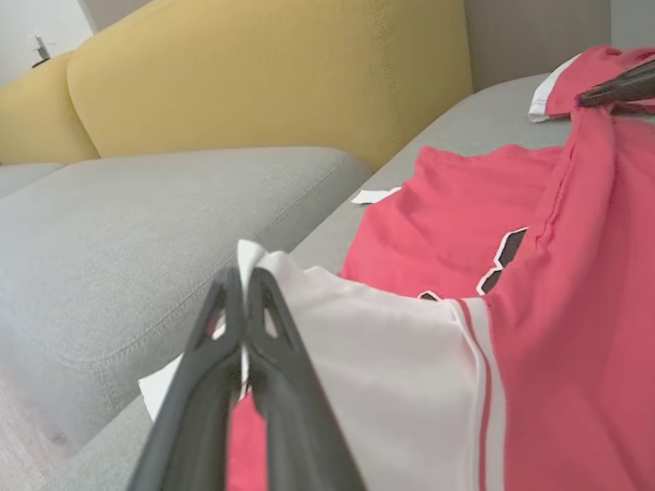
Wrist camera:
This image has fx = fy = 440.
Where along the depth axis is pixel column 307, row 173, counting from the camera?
It's 66.1 cm away.

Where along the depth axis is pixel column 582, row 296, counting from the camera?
It's 24.6 cm away.

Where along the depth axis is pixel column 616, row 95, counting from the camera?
It's 37.3 cm away.

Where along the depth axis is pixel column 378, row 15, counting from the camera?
It's 66.0 cm away.

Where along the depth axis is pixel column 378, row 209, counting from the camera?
It's 38.2 cm away.

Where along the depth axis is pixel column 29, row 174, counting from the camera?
It's 136.1 cm away.

